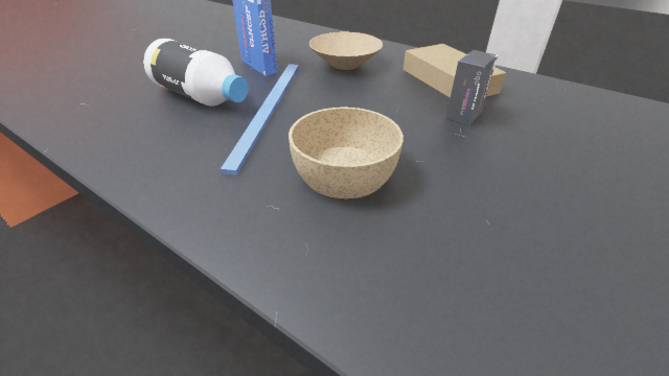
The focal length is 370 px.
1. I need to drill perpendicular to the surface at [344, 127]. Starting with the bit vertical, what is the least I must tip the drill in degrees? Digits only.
78
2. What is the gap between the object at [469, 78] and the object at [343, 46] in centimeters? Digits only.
14
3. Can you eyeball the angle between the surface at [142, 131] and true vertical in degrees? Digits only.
90
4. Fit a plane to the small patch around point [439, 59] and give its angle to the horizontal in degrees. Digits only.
0
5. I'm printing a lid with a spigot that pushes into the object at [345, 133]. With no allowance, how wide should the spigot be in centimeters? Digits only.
10
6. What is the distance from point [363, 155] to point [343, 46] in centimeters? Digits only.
30
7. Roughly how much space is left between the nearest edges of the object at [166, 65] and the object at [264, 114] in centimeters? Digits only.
2
